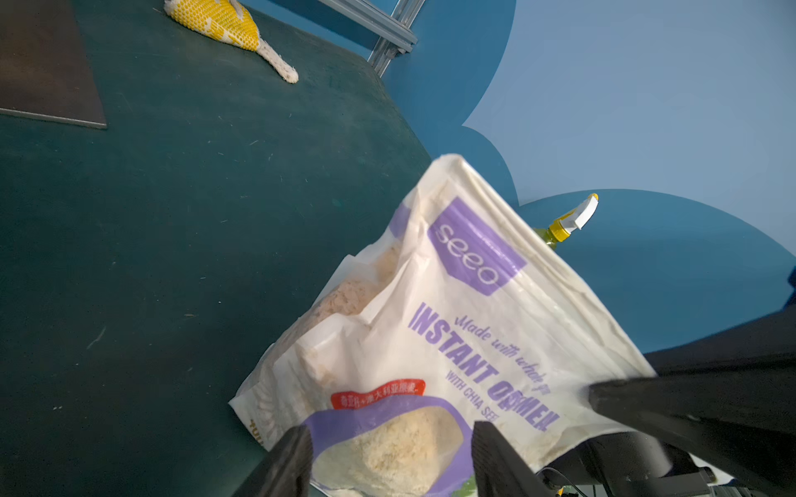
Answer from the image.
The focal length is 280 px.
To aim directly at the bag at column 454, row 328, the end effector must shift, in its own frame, up.
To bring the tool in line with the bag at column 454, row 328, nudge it right.
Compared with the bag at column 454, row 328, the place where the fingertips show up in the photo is lower.
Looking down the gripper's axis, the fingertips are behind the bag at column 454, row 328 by 0.018 meters.
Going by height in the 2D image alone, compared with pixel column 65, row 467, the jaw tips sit higher.
